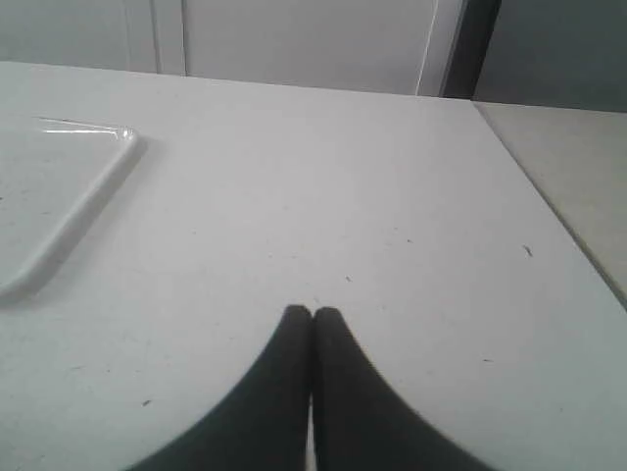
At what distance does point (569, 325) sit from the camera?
1.176 ft

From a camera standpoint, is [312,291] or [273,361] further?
[312,291]

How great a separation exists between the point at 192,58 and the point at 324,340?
3.803ft

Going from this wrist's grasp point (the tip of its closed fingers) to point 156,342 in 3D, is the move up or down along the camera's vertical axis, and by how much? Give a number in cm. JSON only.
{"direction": "down", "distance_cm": 5.0}

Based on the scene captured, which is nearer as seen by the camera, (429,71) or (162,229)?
(162,229)

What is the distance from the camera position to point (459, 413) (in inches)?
11.41

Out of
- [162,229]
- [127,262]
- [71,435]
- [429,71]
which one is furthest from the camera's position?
[429,71]

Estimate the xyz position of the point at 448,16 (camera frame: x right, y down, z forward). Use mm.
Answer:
(304, -448, 1093)

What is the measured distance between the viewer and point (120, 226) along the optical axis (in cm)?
41.0

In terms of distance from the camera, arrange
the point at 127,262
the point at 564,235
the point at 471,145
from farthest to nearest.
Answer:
the point at 471,145, the point at 564,235, the point at 127,262

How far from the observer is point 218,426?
0.07 meters

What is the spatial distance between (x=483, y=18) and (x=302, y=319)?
1.09m

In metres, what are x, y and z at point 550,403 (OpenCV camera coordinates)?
(0.147, 0.116, 0.301)

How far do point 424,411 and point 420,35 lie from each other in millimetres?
1001

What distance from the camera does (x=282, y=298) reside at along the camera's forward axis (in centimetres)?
35.4

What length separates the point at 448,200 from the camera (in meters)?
0.49

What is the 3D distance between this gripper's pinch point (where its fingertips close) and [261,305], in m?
0.23

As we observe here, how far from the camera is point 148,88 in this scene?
0.66 meters

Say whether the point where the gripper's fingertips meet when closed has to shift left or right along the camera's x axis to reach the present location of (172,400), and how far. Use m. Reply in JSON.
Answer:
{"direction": "left", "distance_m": 0.080}

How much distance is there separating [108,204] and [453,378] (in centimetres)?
32.0

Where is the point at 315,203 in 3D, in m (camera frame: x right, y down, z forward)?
(0.003, -0.012, 0.463)

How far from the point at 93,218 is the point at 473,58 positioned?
932mm

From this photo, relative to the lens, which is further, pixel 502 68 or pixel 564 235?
pixel 502 68

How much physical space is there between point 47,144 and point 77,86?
0.577ft

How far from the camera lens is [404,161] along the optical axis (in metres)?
0.55

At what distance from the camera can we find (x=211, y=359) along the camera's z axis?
12.03 inches

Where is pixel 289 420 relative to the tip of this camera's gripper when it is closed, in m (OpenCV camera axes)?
(-0.003, -0.002, -0.050)
